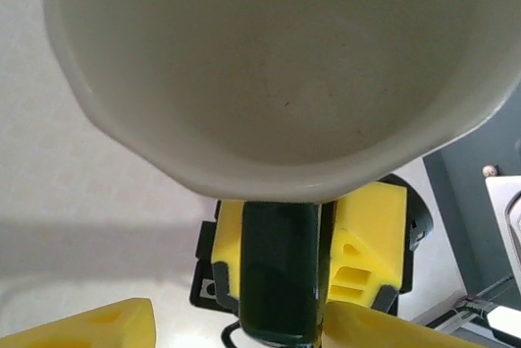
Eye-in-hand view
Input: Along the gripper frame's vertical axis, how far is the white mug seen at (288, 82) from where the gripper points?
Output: 4.7 cm up
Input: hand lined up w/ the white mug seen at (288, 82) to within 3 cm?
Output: No
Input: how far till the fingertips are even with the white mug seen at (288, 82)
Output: Around 4.7 cm
